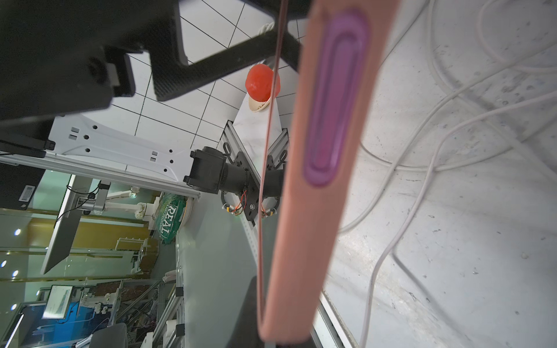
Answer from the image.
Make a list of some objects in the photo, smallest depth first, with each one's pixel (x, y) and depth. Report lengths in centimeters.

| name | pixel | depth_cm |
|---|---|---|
| white cable | [476, 159] | 17.1 |
| computer monitor | [62, 237] | 73.9 |
| green bag | [171, 209] | 77.1 |

